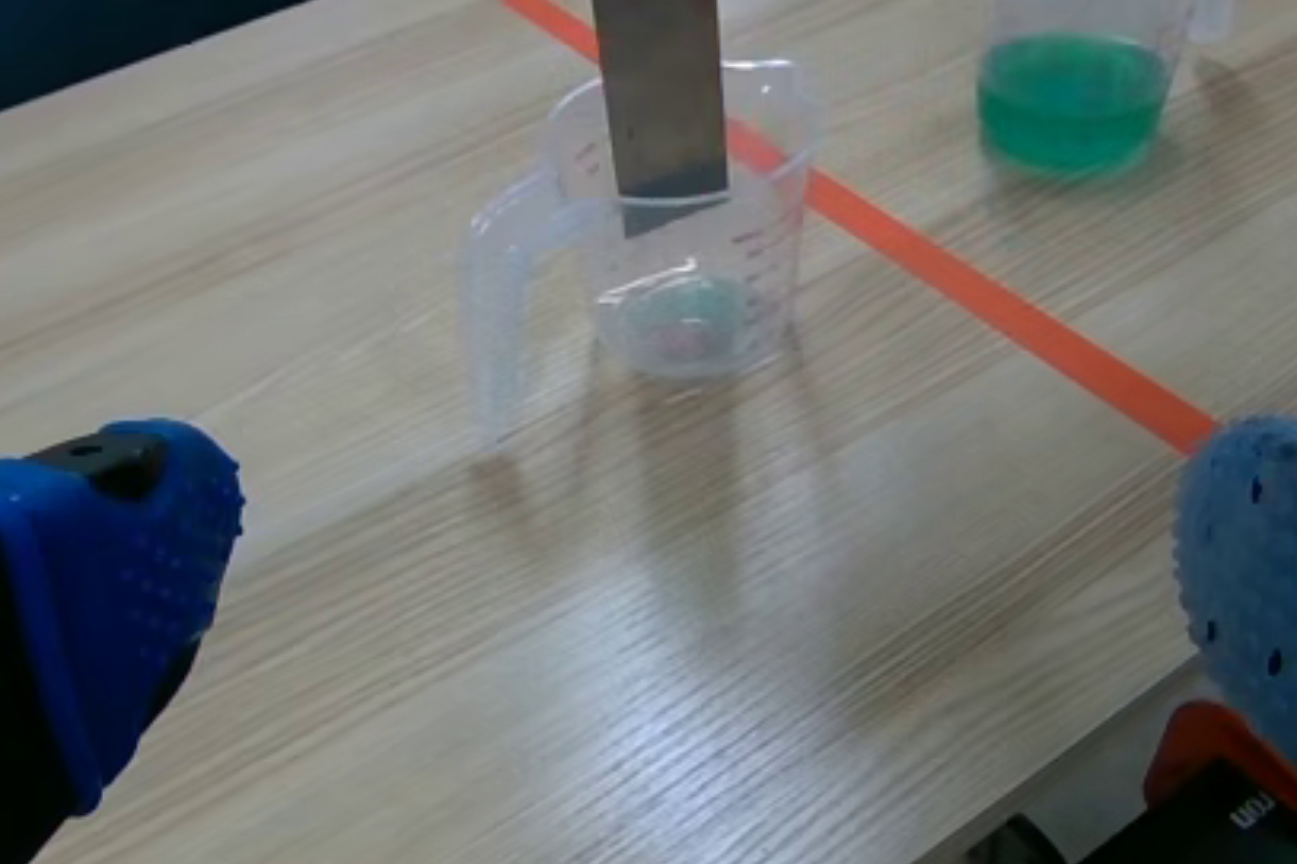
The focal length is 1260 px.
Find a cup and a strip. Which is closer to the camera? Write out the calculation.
Cup: at (686, 282), depth ≈ 41.2 cm
Strip: at (986, 298), depth ≈ 46.3 cm
Compare the depths: 41.2 < 46.3
Answer: cup
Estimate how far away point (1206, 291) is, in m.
0.452
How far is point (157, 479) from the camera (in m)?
0.099
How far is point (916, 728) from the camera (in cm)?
33.7
